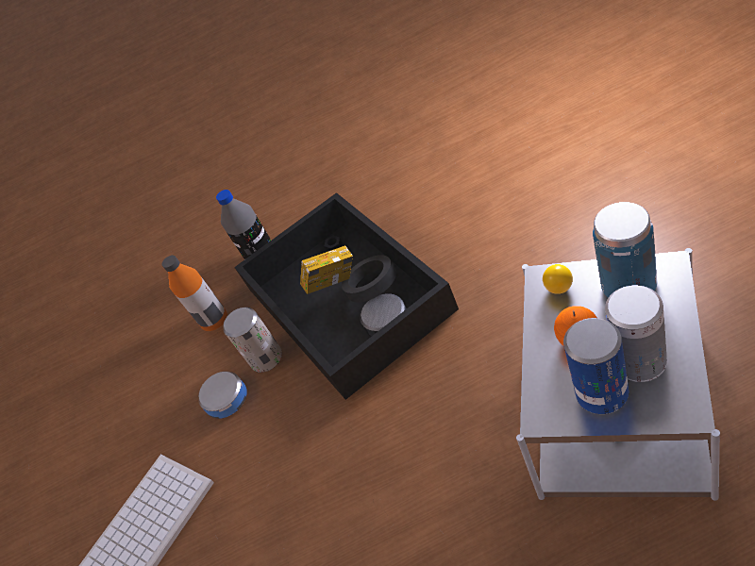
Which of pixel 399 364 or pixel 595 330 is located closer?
pixel 595 330

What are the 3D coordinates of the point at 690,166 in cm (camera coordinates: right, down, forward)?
(58.2, -21.7, 141.6)

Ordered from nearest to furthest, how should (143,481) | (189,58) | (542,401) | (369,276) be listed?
(542,401) < (143,481) < (369,276) < (189,58)

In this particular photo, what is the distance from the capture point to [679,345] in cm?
98.6

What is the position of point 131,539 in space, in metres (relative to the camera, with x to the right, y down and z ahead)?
(-0.406, 0.424, 1.258)

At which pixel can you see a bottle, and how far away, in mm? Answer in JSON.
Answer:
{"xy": [242, 224], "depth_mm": 1509}

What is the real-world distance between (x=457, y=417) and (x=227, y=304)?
583 millimetres

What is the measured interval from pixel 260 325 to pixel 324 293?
182mm

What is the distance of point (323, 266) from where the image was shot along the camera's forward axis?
1379mm

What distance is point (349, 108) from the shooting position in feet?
6.21

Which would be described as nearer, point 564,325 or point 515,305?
point 564,325

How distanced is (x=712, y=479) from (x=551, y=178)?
706 millimetres

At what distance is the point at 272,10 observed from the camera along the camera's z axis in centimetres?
237.4

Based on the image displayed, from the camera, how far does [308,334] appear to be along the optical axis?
1.44 meters

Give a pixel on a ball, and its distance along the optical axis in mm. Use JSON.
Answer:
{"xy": [557, 278], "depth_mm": 1071}

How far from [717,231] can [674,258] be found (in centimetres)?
28.3

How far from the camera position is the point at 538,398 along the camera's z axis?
100.2 centimetres

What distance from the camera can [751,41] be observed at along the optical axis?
1586 mm

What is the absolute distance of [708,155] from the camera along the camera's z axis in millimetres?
1420
